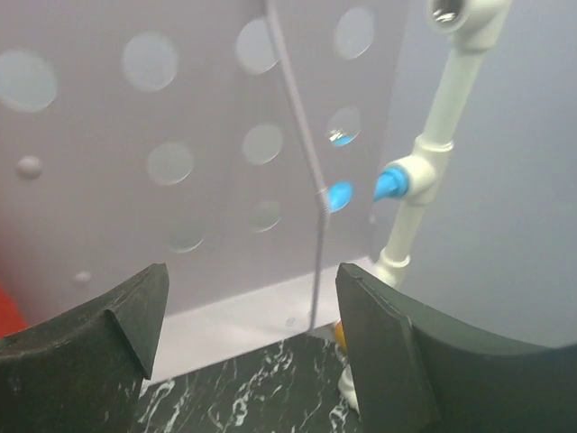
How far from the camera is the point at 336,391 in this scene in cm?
67.1

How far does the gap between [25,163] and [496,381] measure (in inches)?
6.18

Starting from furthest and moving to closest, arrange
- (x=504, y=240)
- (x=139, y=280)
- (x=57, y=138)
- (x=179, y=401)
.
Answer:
(x=179, y=401), (x=504, y=240), (x=57, y=138), (x=139, y=280)

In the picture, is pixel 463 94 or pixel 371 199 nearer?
pixel 371 199

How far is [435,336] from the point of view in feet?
0.254

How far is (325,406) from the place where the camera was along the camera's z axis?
2.129 ft

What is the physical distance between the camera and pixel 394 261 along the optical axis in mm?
461

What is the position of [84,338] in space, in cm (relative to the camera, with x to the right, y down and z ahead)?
(-4.1, 2.4, 7.5)

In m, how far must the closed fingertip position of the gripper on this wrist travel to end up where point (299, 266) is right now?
0.099

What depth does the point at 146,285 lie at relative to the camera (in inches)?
4.57

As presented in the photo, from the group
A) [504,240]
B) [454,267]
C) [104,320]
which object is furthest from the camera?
[454,267]

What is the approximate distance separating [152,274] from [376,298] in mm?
70

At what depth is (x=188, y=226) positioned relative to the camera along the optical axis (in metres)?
0.189

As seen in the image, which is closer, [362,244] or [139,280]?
[139,280]

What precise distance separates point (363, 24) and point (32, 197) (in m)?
0.151

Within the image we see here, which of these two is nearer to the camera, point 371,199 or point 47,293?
point 47,293

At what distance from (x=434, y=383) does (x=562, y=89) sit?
1.494 feet

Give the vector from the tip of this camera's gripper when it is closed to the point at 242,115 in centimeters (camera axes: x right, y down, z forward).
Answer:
(-0.5, -6.4, 1.7)

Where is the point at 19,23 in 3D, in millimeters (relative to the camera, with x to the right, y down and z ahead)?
(-83, -60, 114)

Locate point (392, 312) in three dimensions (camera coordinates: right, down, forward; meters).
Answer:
(0.024, 0.023, 0.094)

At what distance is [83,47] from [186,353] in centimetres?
15.9

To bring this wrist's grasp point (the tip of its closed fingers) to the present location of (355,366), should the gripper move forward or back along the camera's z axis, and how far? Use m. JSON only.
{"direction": "back", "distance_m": 0.025}

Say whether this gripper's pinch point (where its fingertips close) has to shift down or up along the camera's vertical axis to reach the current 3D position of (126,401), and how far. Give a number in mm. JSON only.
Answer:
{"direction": "down", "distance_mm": 28}

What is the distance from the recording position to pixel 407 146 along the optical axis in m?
0.517

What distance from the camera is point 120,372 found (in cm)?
9.3

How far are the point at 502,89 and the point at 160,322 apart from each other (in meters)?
0.444

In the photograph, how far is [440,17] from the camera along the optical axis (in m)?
0.292
